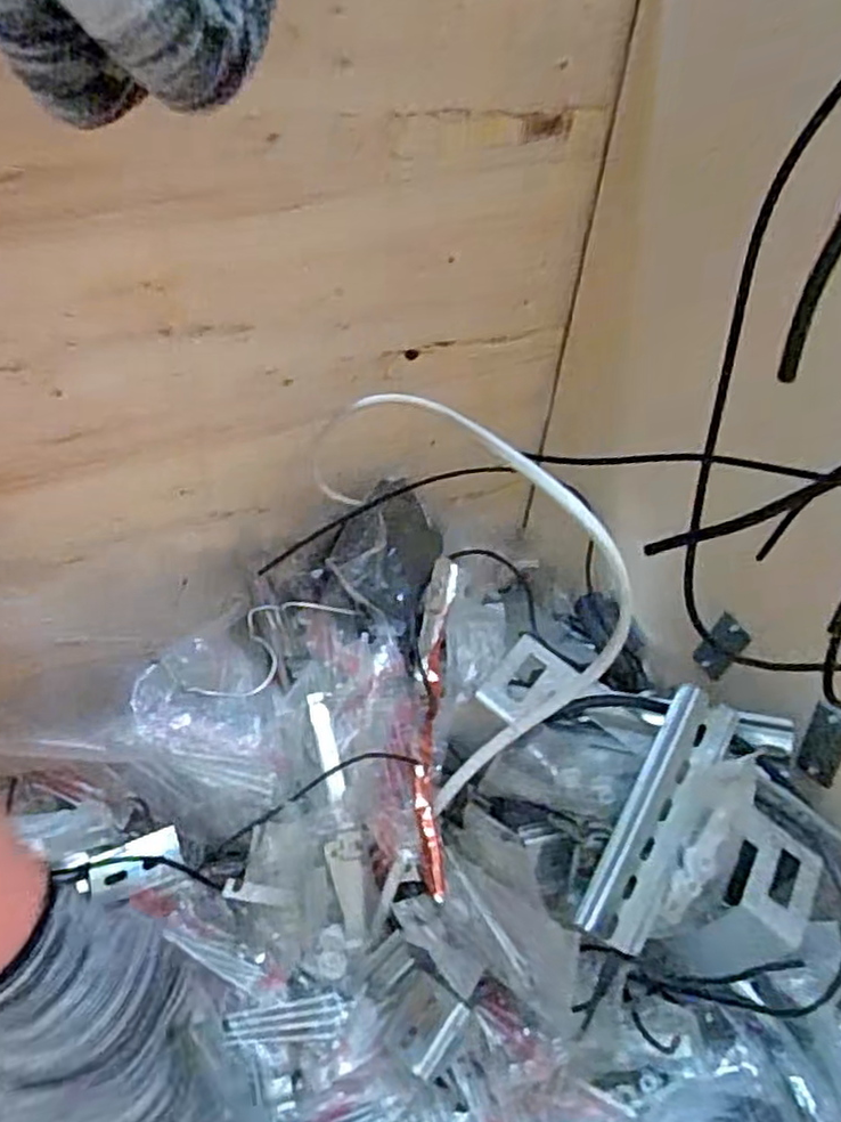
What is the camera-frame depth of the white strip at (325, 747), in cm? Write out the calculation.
Edges: (313, 693), (340, 799)
Physical size parallel to the image plane: about 6.0 cm
Size in the image = sqrt((340 - 313)^2 + (799 - 693)^2) = 109 px
Focal length: about 800 px
Distance = focal length * physical size / size in the image = 800 * 6.0 / 109 = 44.0 cm
